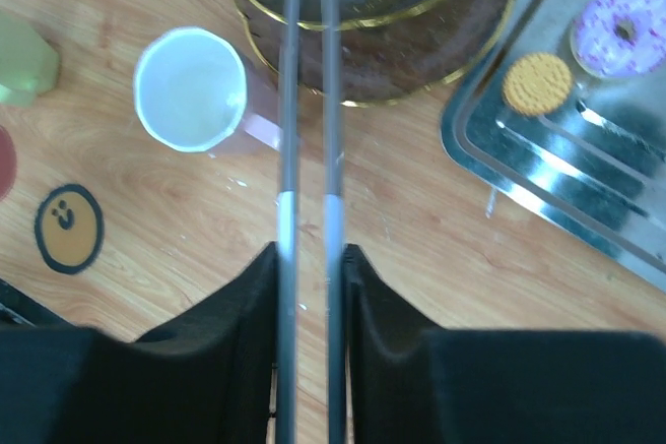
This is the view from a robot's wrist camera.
- Choose whichever is closer to the gripper's fingertips, the purple doughnut or the pink mug.
1. the purple doughnut 2. the pink mug
- 2.
- With the steel tray at 634,167 as reference, choose right or left: where is the pink mug in the image?
1. right 2. left
- 2.
- To head to the steel tray at 634,167, should the pink mug move down or up in the image?
1. up 2. down
- 2.
